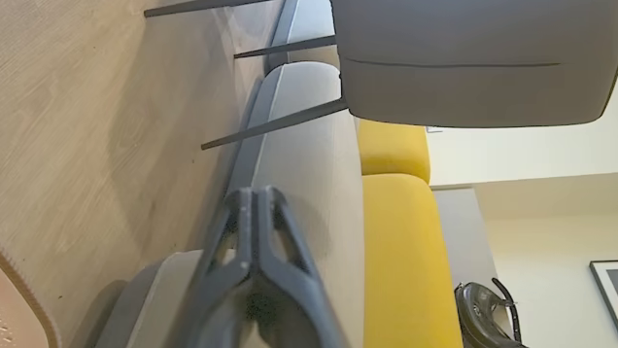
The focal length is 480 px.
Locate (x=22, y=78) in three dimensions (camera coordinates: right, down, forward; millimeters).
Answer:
(-414, -138, 645)

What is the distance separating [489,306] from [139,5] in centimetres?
172.2

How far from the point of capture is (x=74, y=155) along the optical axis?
749 mm

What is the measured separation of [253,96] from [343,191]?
0.60 m

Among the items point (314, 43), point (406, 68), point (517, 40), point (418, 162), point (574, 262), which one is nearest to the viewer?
point (517, 40)

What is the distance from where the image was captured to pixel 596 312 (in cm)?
233.3

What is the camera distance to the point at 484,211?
2696 mm

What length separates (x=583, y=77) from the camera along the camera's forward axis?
0.94 m

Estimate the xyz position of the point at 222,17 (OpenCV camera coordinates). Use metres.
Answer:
(-0.284, -0.512, 1.502)

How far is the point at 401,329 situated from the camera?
160.2 cm

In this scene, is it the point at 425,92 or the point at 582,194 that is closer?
the point at 425,92

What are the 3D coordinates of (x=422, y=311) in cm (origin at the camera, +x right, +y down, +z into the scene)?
(37.0, 45.3, 164.9)

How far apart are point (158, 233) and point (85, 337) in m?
0.30

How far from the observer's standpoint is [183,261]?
31.09 inches

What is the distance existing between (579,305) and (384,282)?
1.20 meters

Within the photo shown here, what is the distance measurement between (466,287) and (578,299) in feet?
2.33

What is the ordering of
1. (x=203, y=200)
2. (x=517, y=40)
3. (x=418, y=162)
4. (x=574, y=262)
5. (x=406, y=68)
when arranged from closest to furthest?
(x=517, y=40) < (x=406, y=68) < (x=203, y=200) < (x=418, y=162) < (x=574, y=262)

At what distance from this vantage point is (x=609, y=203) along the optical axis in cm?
266.7

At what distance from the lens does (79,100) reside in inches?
30.24

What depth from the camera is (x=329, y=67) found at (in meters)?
1.82

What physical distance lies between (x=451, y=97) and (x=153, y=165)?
0.66m

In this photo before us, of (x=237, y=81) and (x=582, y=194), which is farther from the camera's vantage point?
(x=582, y=194)

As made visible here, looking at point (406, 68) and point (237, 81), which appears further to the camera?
point (237, 81)
